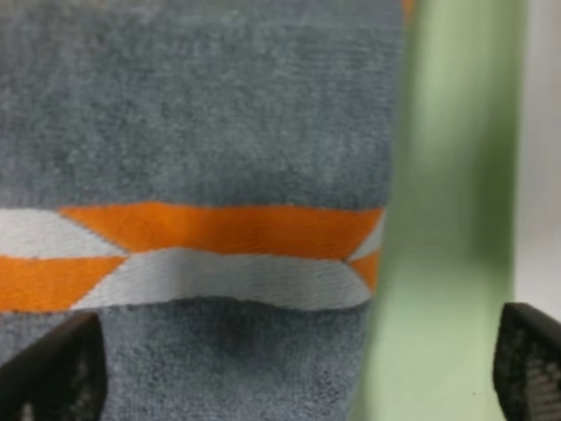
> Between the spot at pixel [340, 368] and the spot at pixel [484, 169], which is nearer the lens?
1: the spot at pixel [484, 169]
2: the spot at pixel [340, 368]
2
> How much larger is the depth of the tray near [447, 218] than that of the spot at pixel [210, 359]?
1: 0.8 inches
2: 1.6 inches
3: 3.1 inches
2
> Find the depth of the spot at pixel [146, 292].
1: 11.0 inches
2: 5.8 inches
2
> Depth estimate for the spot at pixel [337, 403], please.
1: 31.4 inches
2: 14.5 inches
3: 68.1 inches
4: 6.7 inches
4
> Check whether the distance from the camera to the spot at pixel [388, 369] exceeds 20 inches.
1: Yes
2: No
2
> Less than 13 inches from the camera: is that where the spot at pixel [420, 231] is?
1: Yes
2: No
1
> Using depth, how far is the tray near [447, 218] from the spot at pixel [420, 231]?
0.4 inches
